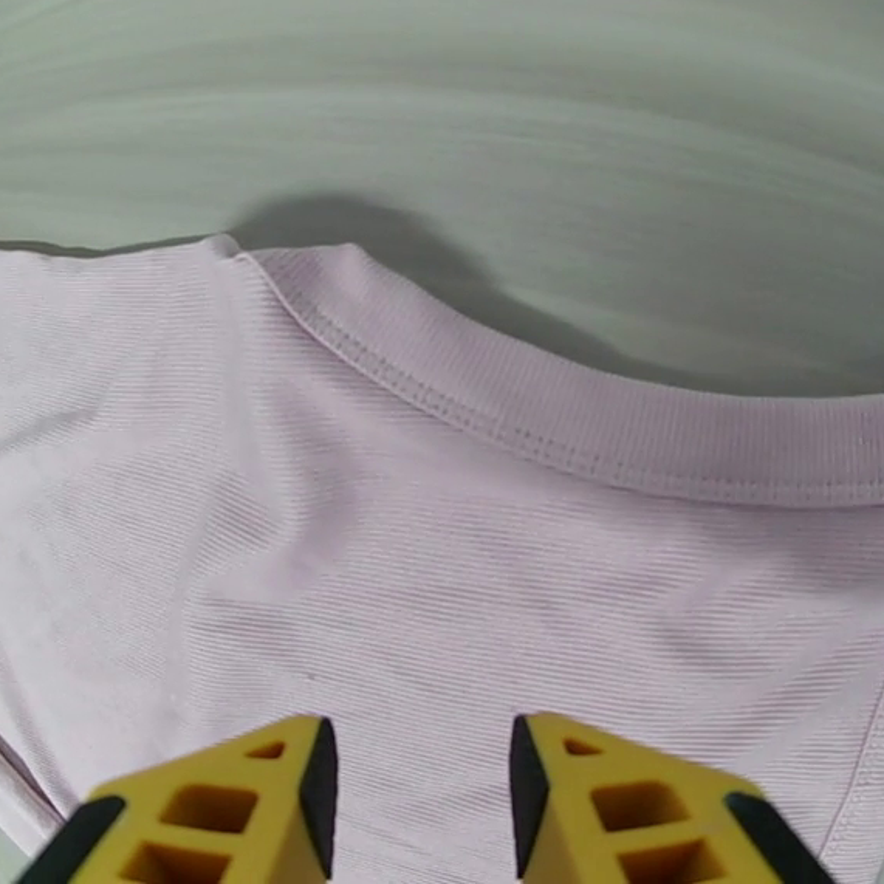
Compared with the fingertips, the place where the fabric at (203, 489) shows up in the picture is higher.
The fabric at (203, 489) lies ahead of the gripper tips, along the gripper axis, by 101 millimeters.
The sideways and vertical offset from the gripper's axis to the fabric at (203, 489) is 72 millimeters to the left and 20 millimeters down.
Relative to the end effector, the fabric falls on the left.
